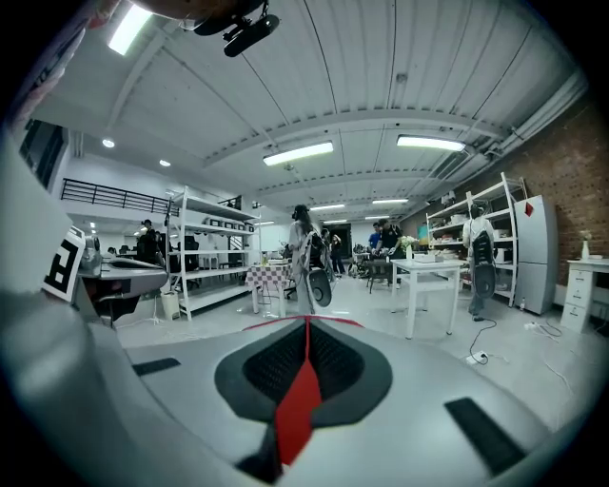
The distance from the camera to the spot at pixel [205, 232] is 268 cm.
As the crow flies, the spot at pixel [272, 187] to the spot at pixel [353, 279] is 390 cm.
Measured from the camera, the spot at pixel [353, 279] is 457 cm away.
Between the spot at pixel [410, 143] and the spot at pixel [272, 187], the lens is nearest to the spot at pixel [410, 143].
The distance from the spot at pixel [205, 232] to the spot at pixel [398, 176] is 485 cm.
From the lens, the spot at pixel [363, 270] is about 501 cm away.
